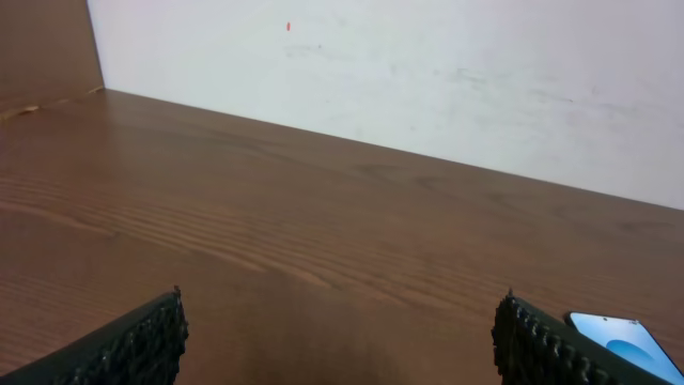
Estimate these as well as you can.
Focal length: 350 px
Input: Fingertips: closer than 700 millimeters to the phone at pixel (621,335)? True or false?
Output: True
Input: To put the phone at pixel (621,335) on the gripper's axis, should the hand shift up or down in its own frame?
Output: Down
